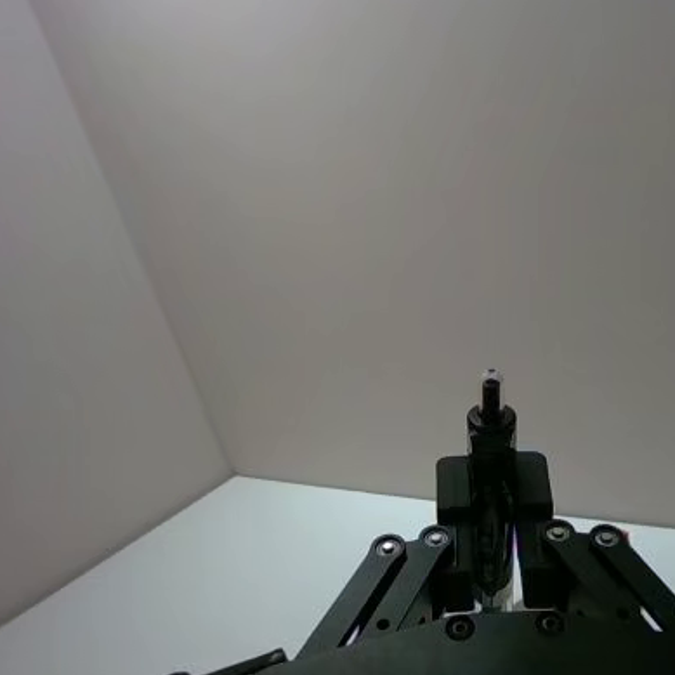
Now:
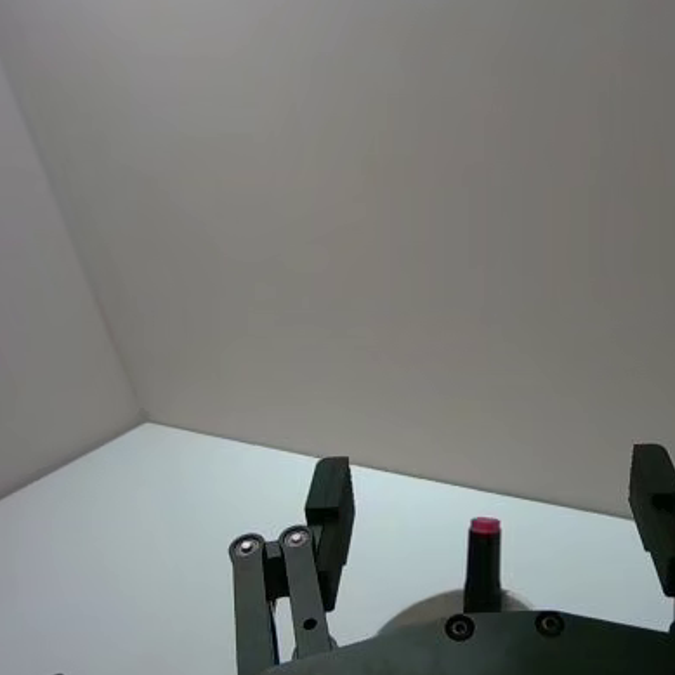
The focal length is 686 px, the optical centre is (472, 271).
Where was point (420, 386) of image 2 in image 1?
hidden
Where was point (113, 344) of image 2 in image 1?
[200, 405]
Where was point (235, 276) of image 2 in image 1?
[314, 334]
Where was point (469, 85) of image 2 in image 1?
[522, 152]
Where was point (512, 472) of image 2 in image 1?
[585, 496]
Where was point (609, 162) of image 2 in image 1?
[652, 209]
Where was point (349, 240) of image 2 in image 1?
[420, 294]
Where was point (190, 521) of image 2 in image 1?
[289, 562]
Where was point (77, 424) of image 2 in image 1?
[173, 481]
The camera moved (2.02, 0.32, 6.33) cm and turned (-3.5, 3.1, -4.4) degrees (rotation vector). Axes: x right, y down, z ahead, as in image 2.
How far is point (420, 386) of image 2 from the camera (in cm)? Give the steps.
In image 1: hidden, so can't triangulate
Estimated depth: about 60.4 cm
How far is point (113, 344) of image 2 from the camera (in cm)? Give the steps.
In image 1: (200, 405)
Lens distortion: small
Without the rotation = (200, 405) rotated by (3.5, -3.1, 4.4) degrees = (151, 342)
Parallax in x = 151 - 113 = 38 px
Pixels from centre = 151 - 472 = -321 px
Depth = (focal length * move right - pixels from centre * move ahead) / parallax = (686 * 2.02 - (-321) * 6.33) / 38 = (1385.72 - (-2031.93)) / 38 = 3417.65 / 38 = 89.9 cm
